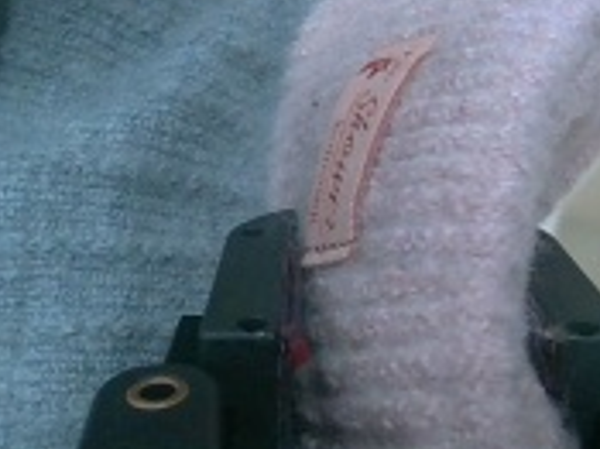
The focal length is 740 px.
[request] Between the point at (341, 214) and the point at (176, 289), which is further from where the shot was taken? Format: JSON
[reply] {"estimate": "point at (176, 289)"}
[request] Between the point at (138, 197) and the cuff near (437, 221), which is further from where the shot was taken? Format: JSON
[reply] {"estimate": "point at (138, 197)"}
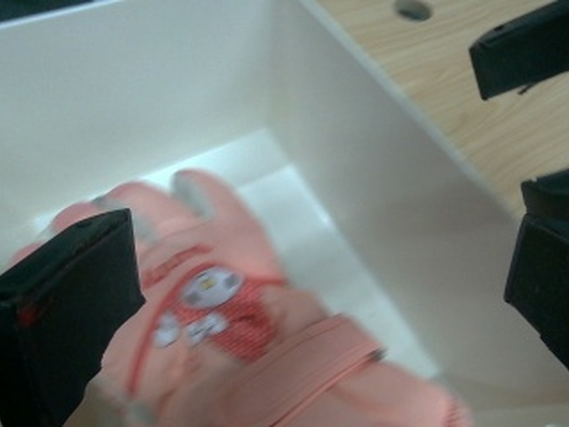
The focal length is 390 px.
[request] Between the point at (528, 315) and the white box near (372, 152), which is further from where the shot was taken? Format: JSON
[reply] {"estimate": "white box near (372, 152)"}
[request] Between the salmon-pink glove near (248, 328) and the point at (368, 27), which is further from where the shot was taken? Format: JSON
[reply] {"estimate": "point at (368, 27)"}
